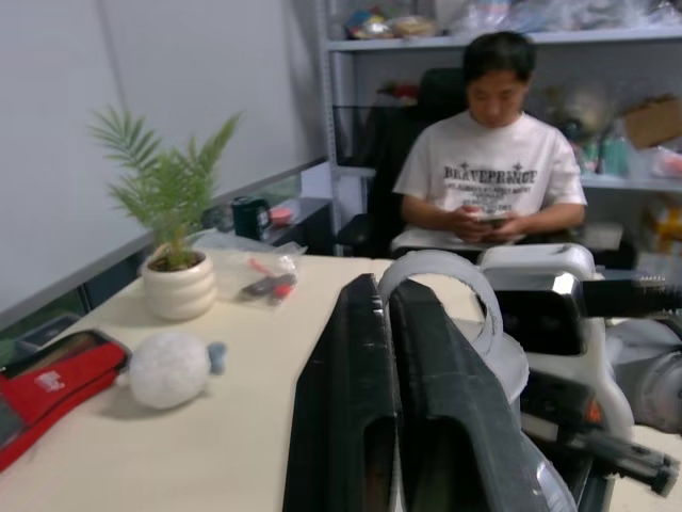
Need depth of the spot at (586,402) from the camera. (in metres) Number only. 0.168
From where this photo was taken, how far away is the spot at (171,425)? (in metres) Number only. 0.403
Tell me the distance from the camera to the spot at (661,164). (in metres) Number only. 1.380
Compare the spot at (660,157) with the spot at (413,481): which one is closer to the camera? spot at (413,481)
